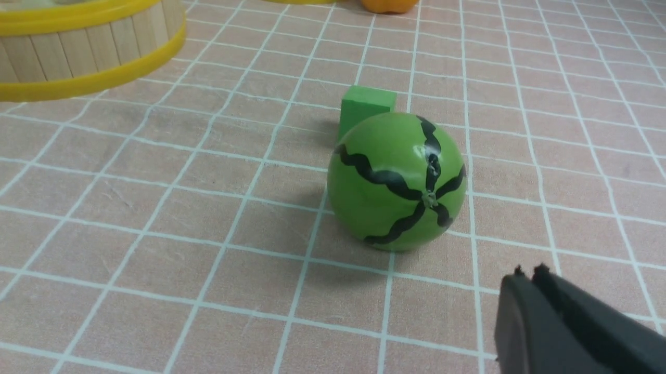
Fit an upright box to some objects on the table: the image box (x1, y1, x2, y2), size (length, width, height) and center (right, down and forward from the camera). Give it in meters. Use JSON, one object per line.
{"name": "green toy watermelon", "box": [327, 112, 467, 251], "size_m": [0.070, 0.044, 0.078], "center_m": [0.032, 0.007, 0.259]}

